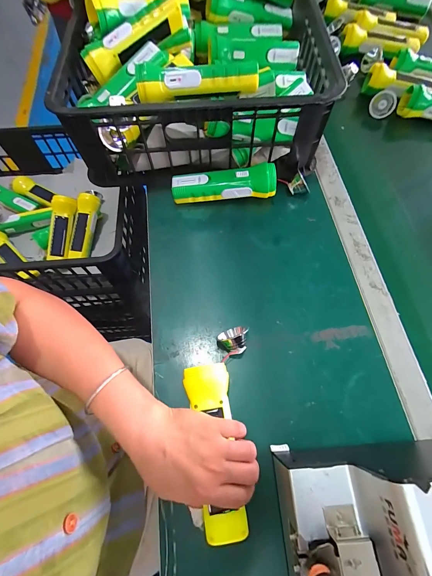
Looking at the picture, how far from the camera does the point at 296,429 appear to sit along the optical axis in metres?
0.31

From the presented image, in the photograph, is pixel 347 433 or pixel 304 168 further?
pixel 304 168

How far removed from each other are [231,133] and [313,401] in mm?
383

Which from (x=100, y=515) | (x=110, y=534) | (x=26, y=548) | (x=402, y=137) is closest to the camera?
(x=26, y=548)

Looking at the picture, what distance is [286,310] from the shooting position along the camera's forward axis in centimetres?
37.2

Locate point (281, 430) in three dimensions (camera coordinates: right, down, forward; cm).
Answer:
(7.6, 16.7, 31.5)

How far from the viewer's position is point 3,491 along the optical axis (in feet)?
0.61

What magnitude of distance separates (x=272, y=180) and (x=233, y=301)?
19.9cm

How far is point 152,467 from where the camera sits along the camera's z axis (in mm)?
246

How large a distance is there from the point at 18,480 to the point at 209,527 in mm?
174

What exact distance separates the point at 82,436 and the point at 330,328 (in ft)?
1.06

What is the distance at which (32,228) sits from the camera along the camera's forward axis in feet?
2.23

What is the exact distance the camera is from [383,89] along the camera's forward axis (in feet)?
1.72

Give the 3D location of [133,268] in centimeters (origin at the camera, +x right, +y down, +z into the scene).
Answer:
(-19.3, -4.5, 62.7)

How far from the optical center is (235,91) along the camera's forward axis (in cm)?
37.8

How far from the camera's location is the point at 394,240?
766 mm

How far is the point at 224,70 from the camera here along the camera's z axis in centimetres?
36.7

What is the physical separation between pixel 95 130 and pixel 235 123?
200mm

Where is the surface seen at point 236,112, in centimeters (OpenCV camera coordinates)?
(2.8, -23.5, 36.0)

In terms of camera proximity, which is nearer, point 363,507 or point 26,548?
point 26,548

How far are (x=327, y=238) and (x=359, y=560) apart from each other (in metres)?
0.36

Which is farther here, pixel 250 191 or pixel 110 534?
pixel 250 191

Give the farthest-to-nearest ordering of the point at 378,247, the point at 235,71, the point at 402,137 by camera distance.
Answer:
the point at 378,247
the point at 402,137
the point at 235,71
